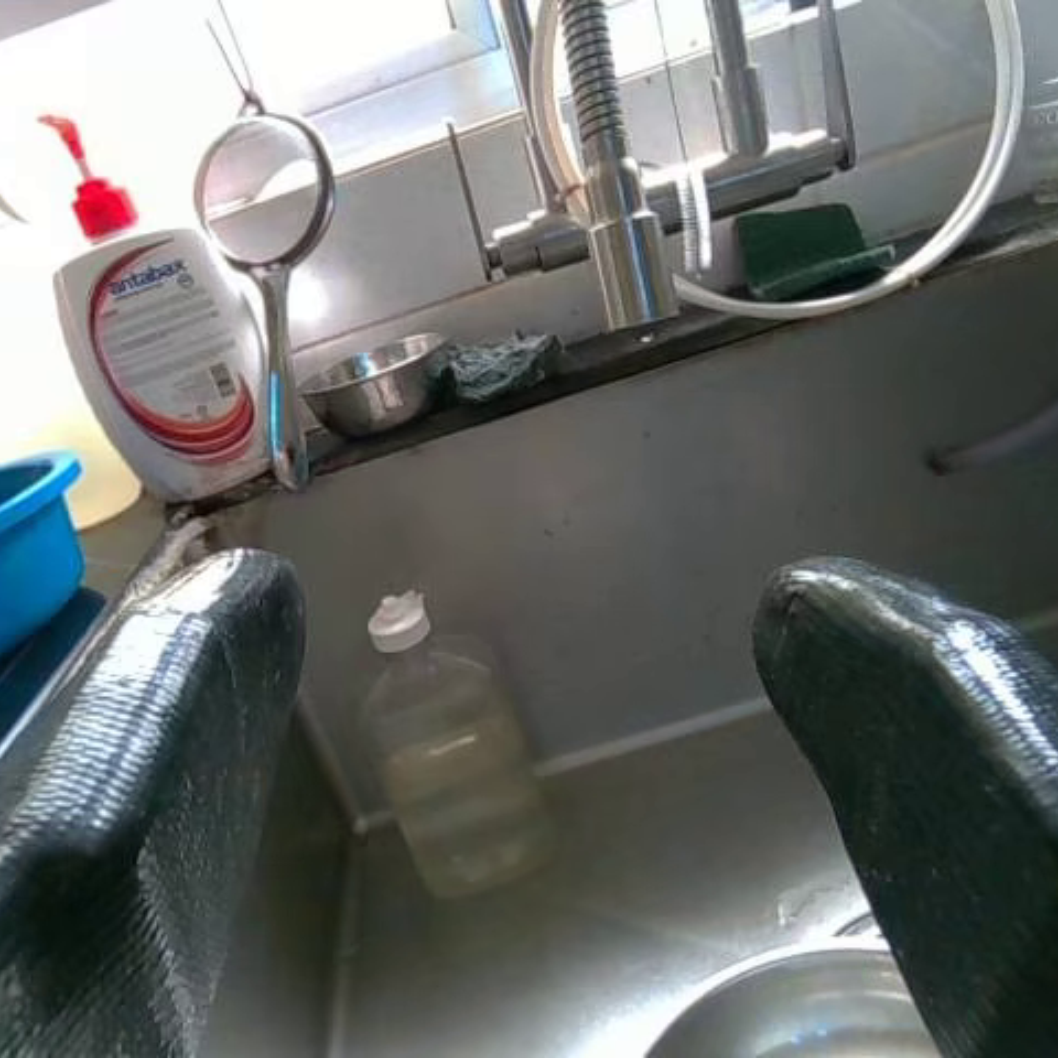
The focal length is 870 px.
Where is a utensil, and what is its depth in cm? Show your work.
Position in the image: (369, 395)
Edges: (313, 412), (430, 373)
Apparent span = √((430 - 313)² + (412 - 373)²) = 123 px
Physical span ≈ 6.5 cm
Distance from the camera = focal length · physical span / apparent span = 870 · 6.5 / 123 = 46.0 cm
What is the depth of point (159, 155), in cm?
45.4
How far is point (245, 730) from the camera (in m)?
0.08
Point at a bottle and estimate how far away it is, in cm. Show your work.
Position in the image: (441, 728)
Edges: (375, 768), (512, 713)
Apparent span = √((512 - 375)² + (768 - 713)²) = 148 px
Physical span ≈ 7.8 cm
Distance from the camera = focal length · physical span / apparent span = 870 · 7.8 / 148 = 45.9 cm
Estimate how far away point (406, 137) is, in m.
0.52
